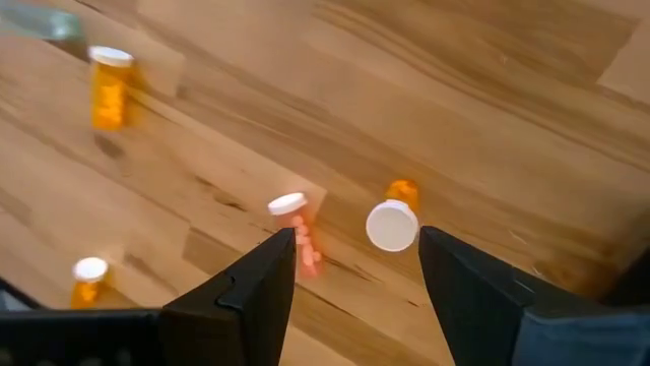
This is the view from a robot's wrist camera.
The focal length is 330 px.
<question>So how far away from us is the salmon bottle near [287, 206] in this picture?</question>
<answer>Approximately 23.9 cm.</answer>
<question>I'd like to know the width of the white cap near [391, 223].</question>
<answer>I'd say 2.7 cm.</answer>
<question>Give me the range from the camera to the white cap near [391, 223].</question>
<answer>Looks like 17.4 cm.</answer>
